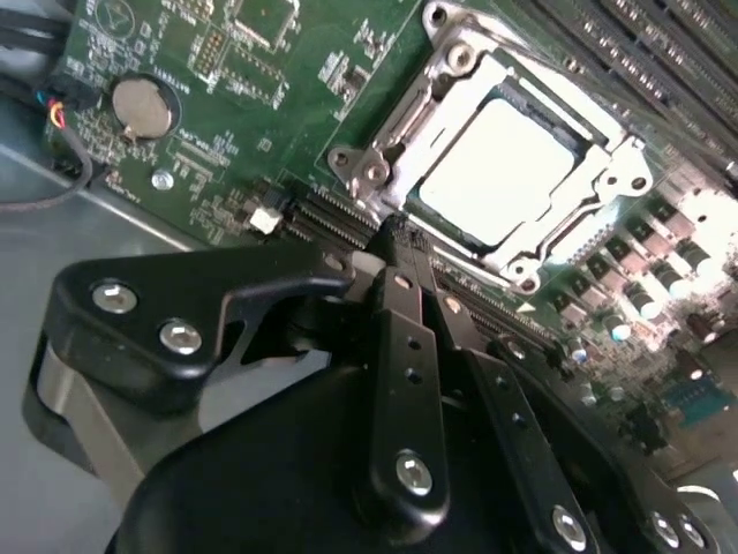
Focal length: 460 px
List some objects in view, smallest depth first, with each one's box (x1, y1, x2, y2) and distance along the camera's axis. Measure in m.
black memory slot: [604, 0, 738, 132]; 0.137 m
black memory slot: [549, 1, 738, 154]; 0.140 m
black memory slot: [495, 48, 609, 147]; 0.143 m
black cable: [0, 127, 93, 214]; 0.148 m
green motherboard: [60, 0, 738, 405]; 0.155 m
black cable: [0, 8, 69, 37]; 0.157 m
black cable: [0, 24, 65, 57]; 0.160 m
cylindrical capacitor: [679, 242, 721, 277]; 0.175 m
cylindrical capacitor: [654, 264, 691, 299]; 0.180 m
cylindrical capacitor: [627, 286, 662, 320]; 0.187 m
cylindrical capacitor: [686, 313, 717, 344]; 0.193 m
cylindrical capacitor: [603, 315, 632, 342]; 0.194 m
cylindrical capacitor: [567, 338, 588, 364]; 0.202 m
cylindrical capacitor: [676, 349, 705, 381]; 0.203 m
cylindrical capacitor: [580, 382, 597, 407]; 0.217 m

